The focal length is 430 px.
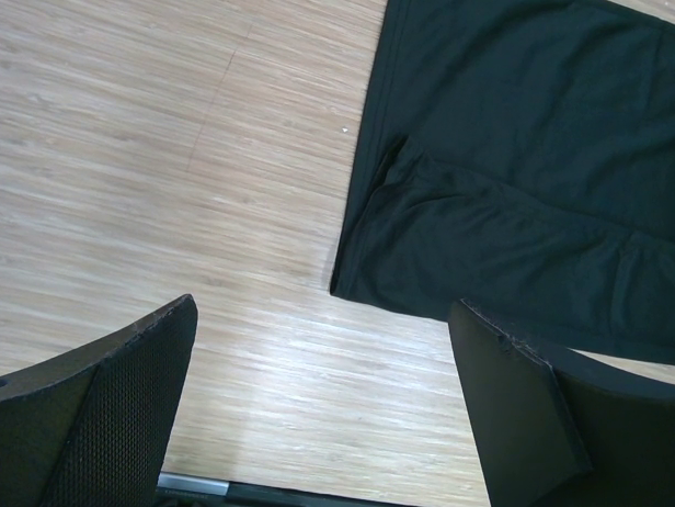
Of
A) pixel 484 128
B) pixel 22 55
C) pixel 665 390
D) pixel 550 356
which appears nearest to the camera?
pixel 665 390

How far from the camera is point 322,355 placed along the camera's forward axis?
35.4 cm

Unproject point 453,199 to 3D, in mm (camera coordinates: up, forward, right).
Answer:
(47, 370, 99)

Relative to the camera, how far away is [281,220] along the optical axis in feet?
1.135

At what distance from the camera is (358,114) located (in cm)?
35.7

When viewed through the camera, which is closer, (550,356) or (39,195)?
(550,356)

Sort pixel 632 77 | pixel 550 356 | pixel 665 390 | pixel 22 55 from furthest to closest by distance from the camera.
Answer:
pixel 632 77 → pixel 22 55 → pixel 550 356 → pixel 665 390

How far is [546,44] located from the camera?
15.20 inches

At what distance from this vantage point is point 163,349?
0.386 feet

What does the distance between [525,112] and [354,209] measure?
0.180 meters

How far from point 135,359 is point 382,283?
272 millimetres

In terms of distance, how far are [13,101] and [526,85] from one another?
0.413 meters

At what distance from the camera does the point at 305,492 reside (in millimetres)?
355

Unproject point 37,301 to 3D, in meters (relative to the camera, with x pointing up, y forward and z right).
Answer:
(-0.035, 0.314, -0.221)

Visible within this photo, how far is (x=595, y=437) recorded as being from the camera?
0.070m

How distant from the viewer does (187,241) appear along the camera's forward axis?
333 mm

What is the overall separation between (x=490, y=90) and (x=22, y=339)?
1.395 feet

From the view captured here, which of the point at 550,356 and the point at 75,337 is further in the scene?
the point at 75,337

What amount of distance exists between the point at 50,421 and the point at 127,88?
1.037 feet

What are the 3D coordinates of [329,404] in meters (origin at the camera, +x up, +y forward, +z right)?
(-0.125, 0.356, -0.007)

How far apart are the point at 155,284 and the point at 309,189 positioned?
141 mm

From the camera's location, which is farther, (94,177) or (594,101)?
(594,101)

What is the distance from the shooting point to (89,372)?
8.3cm
